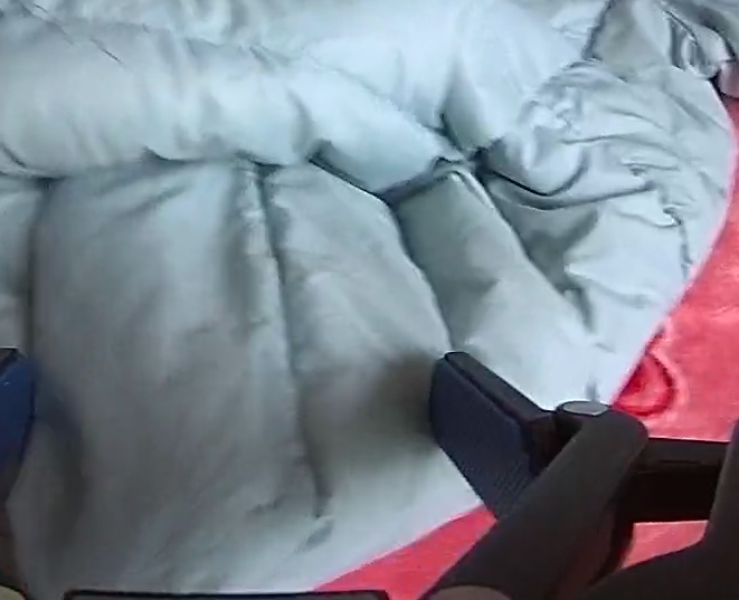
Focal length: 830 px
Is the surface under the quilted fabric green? No, it's red-pink.
Is the spot at pixel x=453, y=170 nearer to the camera than the light blue quilted jacket at x=166, y=39, or the other way round? the light blue quilted jacket at x=166, y=39
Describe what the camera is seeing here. A pale grey-blue quilted, puffy fabric item lies rumpled on a red-pink surface, with dark gripper fingers with blue pads in the foreground.
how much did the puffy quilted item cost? Can't tell its price from the photo.
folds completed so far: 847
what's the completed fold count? 847 folds
